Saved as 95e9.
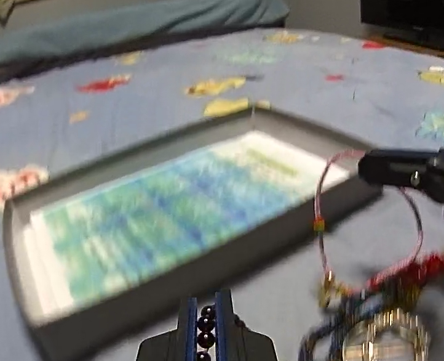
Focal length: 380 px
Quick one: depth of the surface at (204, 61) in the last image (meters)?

roughly 0.875 metres

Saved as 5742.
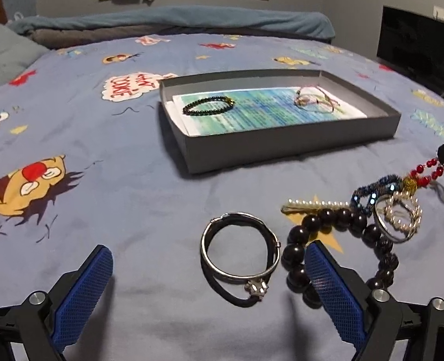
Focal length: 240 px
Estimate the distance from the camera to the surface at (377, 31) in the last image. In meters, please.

roughly 1.381 metres

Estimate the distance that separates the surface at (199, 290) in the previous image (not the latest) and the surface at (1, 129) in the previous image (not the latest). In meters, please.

roughly 0.585 metres

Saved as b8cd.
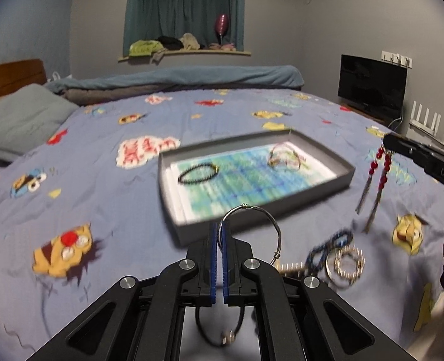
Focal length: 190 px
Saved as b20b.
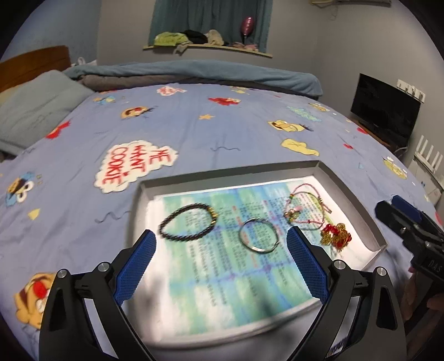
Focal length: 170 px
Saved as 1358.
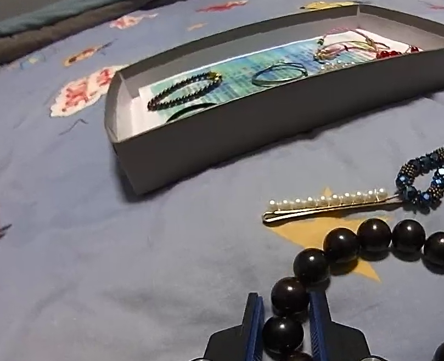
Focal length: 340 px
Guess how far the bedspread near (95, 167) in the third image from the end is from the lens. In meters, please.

roughly 0.338 metres

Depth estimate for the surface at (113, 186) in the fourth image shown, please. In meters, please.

roughly 0.230 metres

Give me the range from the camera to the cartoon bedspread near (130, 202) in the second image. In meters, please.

roughly 0.167 metres

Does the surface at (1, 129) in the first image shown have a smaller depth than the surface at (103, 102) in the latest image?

nope

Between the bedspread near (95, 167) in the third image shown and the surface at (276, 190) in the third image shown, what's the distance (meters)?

roughly 0.354 metres

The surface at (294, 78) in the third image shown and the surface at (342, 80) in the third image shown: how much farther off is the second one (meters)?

roughly 0.198 metres

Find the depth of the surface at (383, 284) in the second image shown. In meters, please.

roughly 0.125 metres

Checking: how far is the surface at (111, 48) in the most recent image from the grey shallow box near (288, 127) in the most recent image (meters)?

roughly 0.554 metres

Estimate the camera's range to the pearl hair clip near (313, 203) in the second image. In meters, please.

roughly 0.172 metres

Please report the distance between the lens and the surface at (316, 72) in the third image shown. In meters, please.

roughly 1.851 metres

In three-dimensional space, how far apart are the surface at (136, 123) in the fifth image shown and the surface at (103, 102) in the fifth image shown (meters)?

roughly 0.092 metres

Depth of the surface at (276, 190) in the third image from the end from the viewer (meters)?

roughly 0.283 metres

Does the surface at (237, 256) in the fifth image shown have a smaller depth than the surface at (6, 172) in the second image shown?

yep

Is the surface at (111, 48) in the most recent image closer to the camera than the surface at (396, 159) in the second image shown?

nope

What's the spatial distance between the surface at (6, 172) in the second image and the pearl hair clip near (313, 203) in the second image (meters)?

roughly 0.305 metres

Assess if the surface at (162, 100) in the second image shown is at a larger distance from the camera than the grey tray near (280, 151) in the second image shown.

yep

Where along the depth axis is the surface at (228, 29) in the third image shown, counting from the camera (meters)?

roughly 2.135 metres

